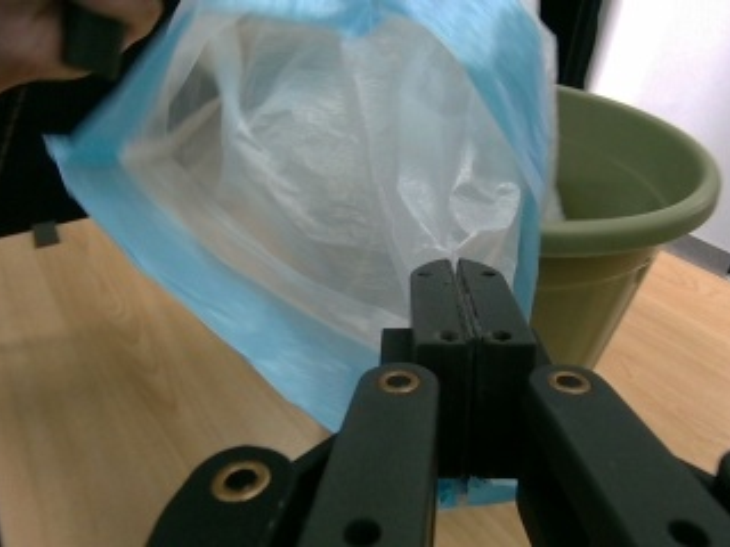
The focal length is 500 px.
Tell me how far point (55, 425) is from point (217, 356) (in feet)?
0.346

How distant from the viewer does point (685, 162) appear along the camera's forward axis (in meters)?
0.228

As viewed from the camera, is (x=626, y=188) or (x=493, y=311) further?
(x=626, y=188)

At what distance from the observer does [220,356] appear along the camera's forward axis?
1.251 ft

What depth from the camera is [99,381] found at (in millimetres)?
360

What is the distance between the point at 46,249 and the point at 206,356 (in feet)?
0.766

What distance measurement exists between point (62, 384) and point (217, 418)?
0.115m

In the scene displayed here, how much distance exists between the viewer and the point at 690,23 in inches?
57.68

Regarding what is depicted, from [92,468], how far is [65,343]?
126 millimetres

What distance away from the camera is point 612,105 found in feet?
0.930

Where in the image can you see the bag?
[304,172]

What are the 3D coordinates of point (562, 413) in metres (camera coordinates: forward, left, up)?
(0.061, -0.025, -0.018)

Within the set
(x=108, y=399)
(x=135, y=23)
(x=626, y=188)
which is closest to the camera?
(x=135, y=23)

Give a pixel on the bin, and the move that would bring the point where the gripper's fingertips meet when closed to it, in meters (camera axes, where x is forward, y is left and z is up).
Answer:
[621,172], offset (0.171, -0.134, 0.069)

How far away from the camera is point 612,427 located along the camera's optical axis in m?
0.058

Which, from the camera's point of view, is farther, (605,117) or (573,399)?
(605,117)

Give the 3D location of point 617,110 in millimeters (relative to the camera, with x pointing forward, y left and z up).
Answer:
(281, -150, 97)

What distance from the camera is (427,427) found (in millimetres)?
61

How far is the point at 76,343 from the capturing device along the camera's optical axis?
393mm
